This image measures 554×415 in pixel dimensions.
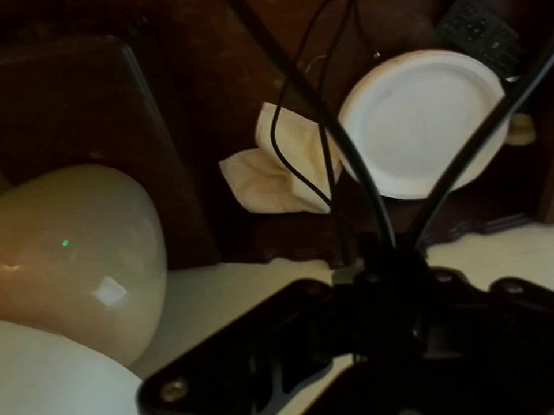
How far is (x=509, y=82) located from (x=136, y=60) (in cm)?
52.1

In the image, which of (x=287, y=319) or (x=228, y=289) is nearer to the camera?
(x=287, y=319)

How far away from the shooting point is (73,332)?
458 millimetres

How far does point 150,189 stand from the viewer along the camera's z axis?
614mm

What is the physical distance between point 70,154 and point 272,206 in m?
0.318

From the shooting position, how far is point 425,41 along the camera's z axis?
1.947 ft

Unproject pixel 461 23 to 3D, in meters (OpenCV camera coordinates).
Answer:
(0.253, -0.252, 0.563)

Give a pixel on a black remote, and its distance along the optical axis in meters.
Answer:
(481,34), 0.570 meters

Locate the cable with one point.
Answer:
(362, 168)

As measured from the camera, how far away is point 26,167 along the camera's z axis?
591 mm

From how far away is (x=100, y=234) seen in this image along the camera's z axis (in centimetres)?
50.4

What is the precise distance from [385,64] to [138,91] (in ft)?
1.085

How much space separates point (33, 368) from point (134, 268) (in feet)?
0.589

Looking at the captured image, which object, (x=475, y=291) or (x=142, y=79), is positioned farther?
(x=142, y=79)

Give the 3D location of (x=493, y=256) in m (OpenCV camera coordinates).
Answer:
(0.350, 0.080, 0.659)

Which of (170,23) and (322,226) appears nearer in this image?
(170,23)

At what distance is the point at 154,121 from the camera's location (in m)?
0.551

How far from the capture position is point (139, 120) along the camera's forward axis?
21.51 inches

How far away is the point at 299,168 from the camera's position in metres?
0.679
